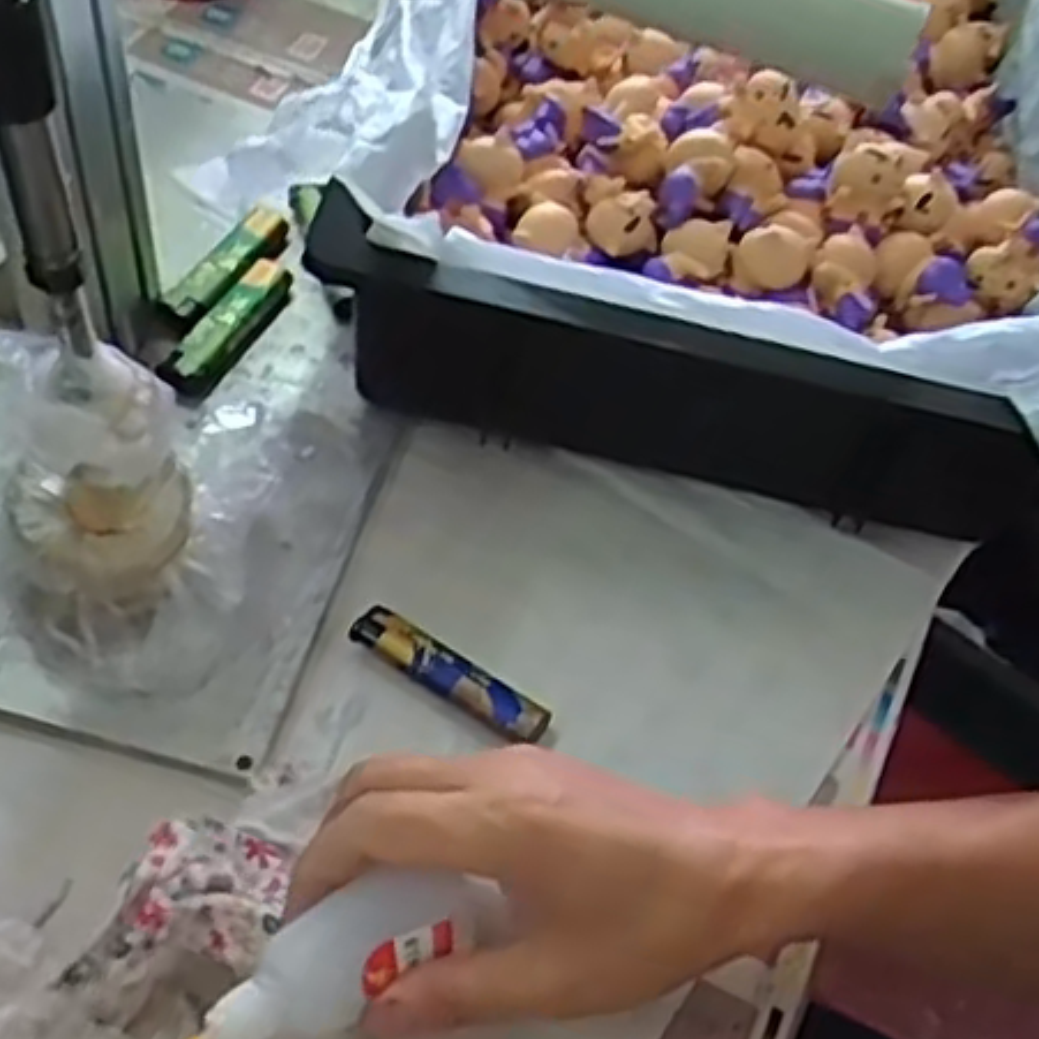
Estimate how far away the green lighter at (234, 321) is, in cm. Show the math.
Endpoints: (289, 268), (172, 388)
Real size ≈ 7.3 cm
Size in the image = √((289 - 172)² + (388 - 268)²) = 168 px
Focal length ≈ 1310 px
Distance from the camera = focal length · real size / size in the image = 1310 · 7.3 / 168 = 56.9 cm
